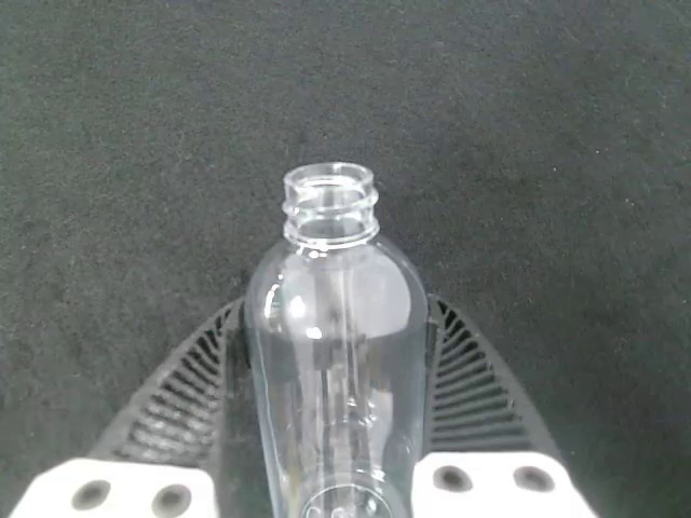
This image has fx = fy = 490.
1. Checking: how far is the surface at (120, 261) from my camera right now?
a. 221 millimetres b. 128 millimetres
a.
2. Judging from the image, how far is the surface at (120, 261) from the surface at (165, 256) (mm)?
21 millimetres
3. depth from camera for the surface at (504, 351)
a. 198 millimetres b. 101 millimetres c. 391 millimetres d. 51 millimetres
a.
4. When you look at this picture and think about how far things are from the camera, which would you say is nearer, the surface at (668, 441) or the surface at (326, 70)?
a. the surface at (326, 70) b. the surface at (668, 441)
b.
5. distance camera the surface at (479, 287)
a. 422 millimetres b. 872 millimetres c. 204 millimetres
c.
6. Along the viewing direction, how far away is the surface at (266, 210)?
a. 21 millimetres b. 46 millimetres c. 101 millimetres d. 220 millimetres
d.
